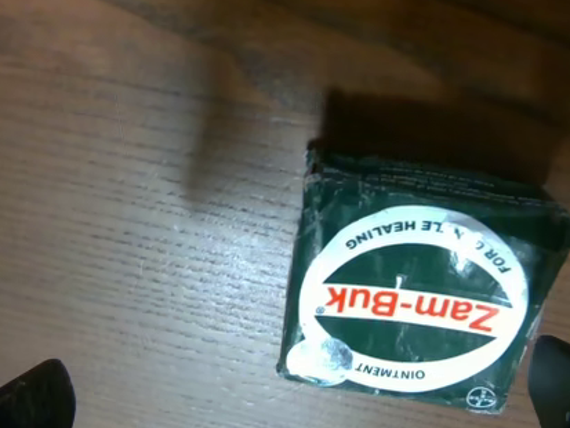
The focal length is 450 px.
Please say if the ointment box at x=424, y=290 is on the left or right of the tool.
right

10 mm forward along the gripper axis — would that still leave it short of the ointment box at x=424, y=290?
yes

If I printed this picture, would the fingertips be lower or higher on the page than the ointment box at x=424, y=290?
lower

